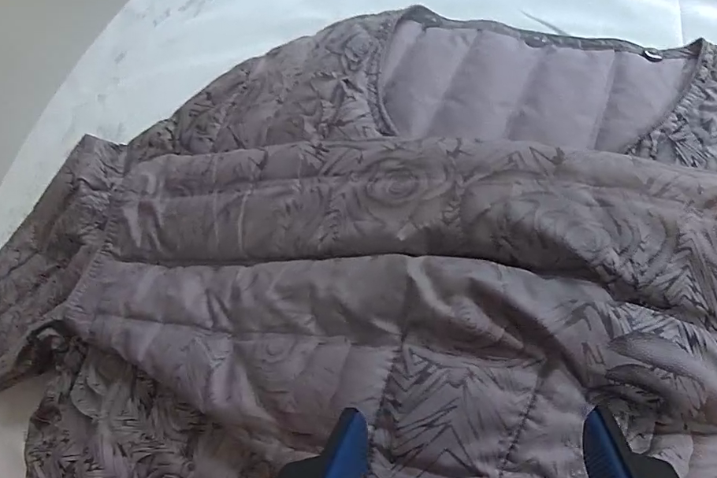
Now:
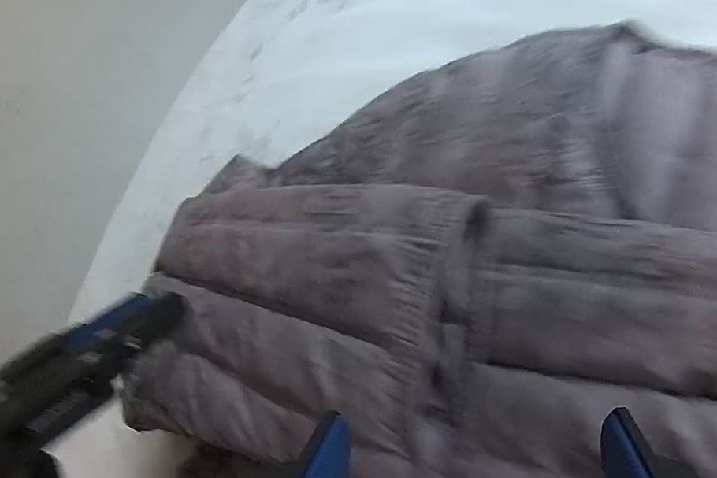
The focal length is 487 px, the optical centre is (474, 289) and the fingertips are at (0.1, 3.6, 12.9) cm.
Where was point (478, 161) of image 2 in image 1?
[280, 116]
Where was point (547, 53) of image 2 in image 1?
[345, 32]
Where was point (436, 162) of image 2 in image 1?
[250, 122]
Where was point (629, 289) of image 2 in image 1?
[375, 181]
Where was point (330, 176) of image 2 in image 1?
[169, 146]
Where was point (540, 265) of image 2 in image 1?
[309, 176]
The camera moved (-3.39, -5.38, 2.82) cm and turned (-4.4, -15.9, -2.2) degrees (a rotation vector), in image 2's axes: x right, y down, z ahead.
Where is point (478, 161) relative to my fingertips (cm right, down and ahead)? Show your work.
In image 1: (280, 116)
Lens distortion: too large to triangulate
Depth ~ 20.9 cm
Right of the camera ~ 0.2 cm
Down from the camera ~ -5.7 cm
From the fingertips = (right, down, depth) - fingertips = (0.2, -5.7, 20.9) - (0.1, 3.6, 12.9) = (0.1, -9.3, 8.0) cm
Between the fingers? no
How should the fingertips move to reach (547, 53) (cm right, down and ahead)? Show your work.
In image 1: (345, 32)
Lens distortion: too large to triangulate
Depth ~ 21.4 cm
Right of the camera ~ 3.5 cm
Down from the camera ~ -11.4 cm
From the fingertips = (right, down, depth) - fingertips = (3.5, -11.4, 21.4) - (0.1, 3.6, 12.9) = (3.4, -15.0, 8.5) cm
Between the fingers? no
